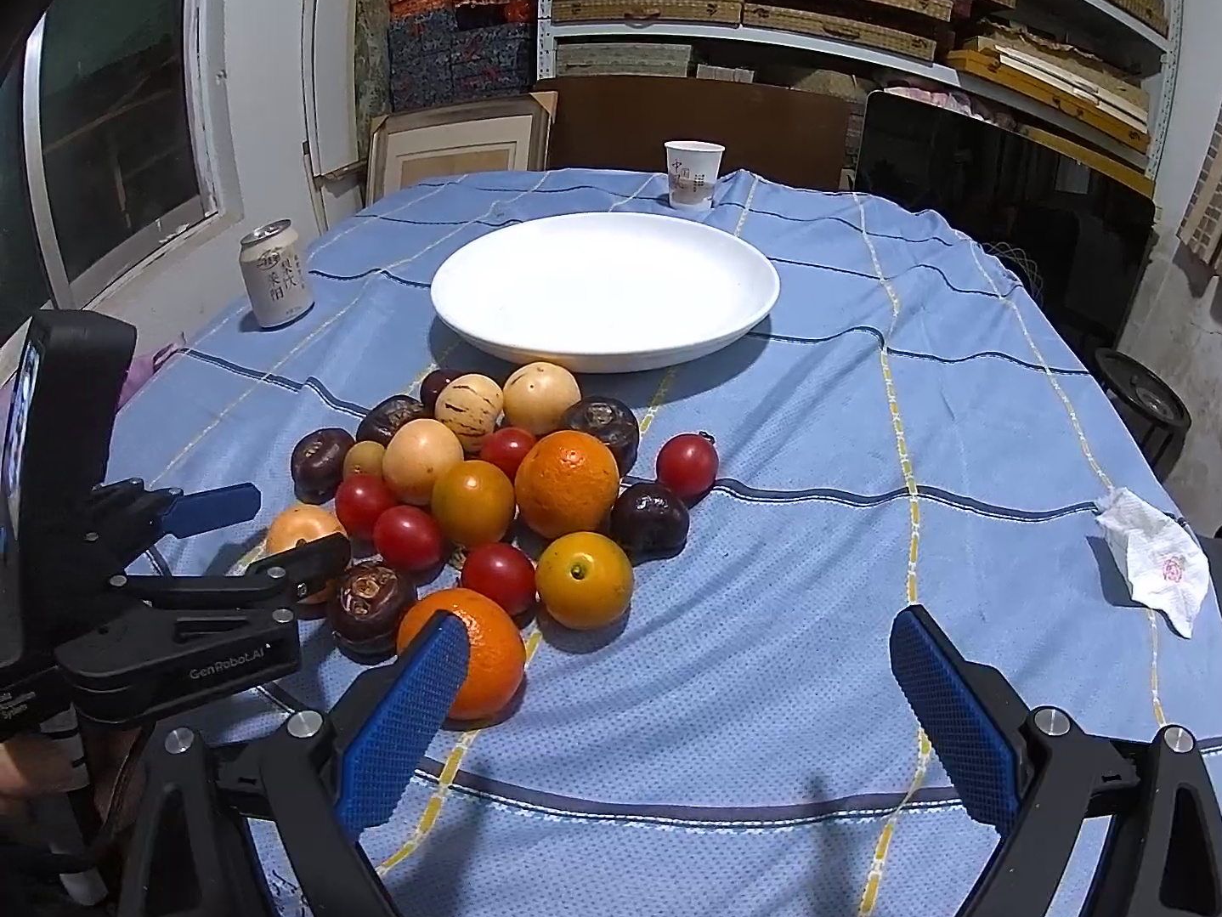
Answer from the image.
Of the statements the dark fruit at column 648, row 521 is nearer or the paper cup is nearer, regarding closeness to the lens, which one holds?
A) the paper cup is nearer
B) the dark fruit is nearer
B
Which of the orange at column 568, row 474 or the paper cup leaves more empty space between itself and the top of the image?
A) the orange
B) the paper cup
A
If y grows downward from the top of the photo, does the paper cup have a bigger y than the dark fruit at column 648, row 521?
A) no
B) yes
A
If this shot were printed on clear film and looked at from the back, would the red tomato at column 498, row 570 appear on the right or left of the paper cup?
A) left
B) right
B
